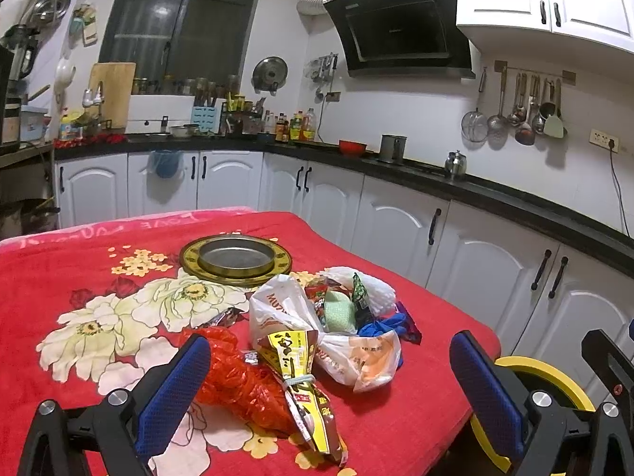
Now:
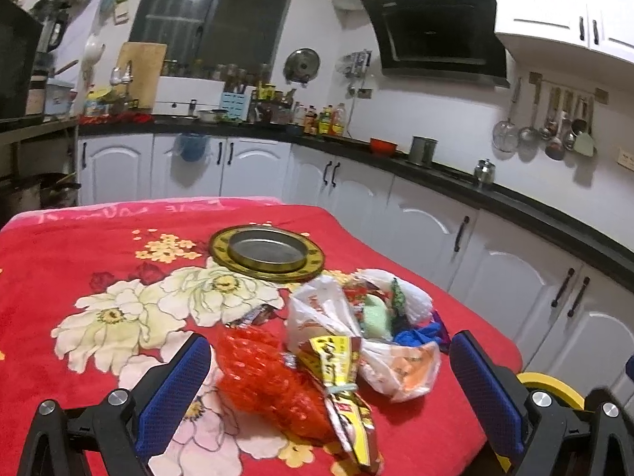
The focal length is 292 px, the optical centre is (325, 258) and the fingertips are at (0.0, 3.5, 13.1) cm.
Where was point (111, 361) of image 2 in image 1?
[90, 369]
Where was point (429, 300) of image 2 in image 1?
[392, 291]
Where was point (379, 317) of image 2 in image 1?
[342, 312]
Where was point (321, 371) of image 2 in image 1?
[279, 365]
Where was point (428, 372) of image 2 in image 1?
[390, 361]
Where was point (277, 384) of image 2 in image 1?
[233, 377]
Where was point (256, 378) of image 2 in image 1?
[213, 371]
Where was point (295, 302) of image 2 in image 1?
[254, 302]
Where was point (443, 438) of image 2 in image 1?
[411, 426]
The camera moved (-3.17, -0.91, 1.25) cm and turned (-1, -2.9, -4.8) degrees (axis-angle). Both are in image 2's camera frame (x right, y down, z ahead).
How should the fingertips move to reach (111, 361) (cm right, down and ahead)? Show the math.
In image 1: (90, 369)
Lens distortion: too large to triangulate
Estimated depth ≈ 21.0 cm
Right of the camera ≈ -20.5 cm
Down from the camera ≈ 9.8 cm
Offset = (right, down, depth) − fingertips = (-20.5, 9.8, 21.0) − (0.0, 3.5, 13.1) = (-20.5, 6.3, 7.9) cm
If I closed now, would that point be between the fingertips? no
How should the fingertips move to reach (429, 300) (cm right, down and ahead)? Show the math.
In image 1: (392, 291)
Lens distortion: too large to triangulate
Estimated depth ≈ 35.4 cm
Right of the camera ≈ 13.2 cm
Down from the camera ≈ 5.3 cm
Offset = (right, down, depth) − fingertips = (13.2, 5.3, 35.4) − (0.0, 3.5, 13.1) = (13.2, 1.8, 22.3) cm
If I closed now, would that point be between the fingertips? no
